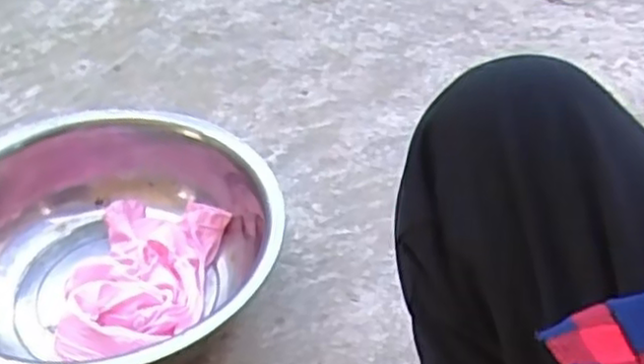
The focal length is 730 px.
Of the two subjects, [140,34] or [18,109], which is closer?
[18,109]

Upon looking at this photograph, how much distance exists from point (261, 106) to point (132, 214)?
34.6 cm

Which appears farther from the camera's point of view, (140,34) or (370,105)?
(140,34)

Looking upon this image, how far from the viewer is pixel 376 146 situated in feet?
3.523

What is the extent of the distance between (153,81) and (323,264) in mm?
511

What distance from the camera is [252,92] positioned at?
3.919 ft

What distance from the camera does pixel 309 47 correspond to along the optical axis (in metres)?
1.311

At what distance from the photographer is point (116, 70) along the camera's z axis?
1.213m

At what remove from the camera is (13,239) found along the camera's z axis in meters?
0.840

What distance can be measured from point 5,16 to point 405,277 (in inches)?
47.93

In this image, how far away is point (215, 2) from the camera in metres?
1.446

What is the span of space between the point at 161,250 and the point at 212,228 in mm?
75

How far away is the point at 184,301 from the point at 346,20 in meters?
0.819

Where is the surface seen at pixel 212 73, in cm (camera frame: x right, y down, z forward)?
(-19.0, -18.7, 125.3)

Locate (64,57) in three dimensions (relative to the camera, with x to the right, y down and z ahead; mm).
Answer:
(-449, -217, 1256)

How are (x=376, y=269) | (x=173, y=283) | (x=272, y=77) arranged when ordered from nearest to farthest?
(x=173, y=283), (x=376, y=269), (x=272, y=77)

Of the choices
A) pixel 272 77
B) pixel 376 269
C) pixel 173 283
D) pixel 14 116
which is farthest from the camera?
pixel 272 77

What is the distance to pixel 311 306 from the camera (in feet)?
2.732

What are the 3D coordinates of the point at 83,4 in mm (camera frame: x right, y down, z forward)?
(-474, -352, 1433)

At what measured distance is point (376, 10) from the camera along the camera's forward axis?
148.6 centimetres

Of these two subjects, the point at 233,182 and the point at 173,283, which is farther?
the point at 233,182

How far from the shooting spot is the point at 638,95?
121.7 cm

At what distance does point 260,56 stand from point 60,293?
60.2 cm
